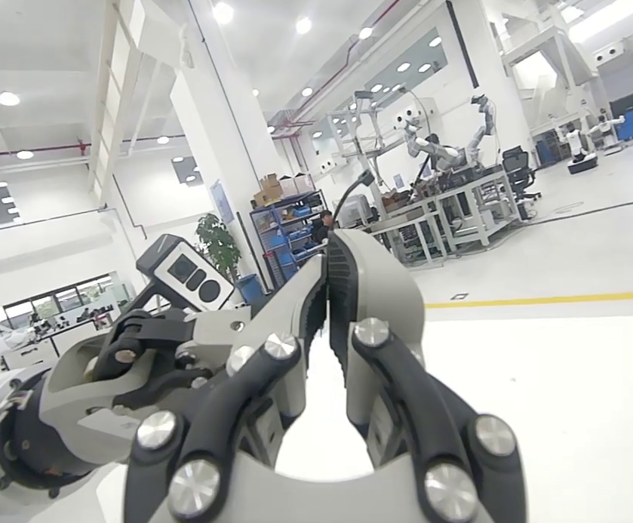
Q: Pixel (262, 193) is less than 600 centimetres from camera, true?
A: Yes
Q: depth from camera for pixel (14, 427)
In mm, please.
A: The camera is 175 millimetres from pixel (14, 427).
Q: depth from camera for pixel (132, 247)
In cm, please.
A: Pixel (132, 247) sits about 696.7 centimetres away.
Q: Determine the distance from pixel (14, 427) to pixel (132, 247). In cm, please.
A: About 769.7 centimetres.
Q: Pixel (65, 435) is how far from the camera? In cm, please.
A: Around 16.2 centimetres.
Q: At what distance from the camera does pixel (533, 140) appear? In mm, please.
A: Around 5483 millimetres.
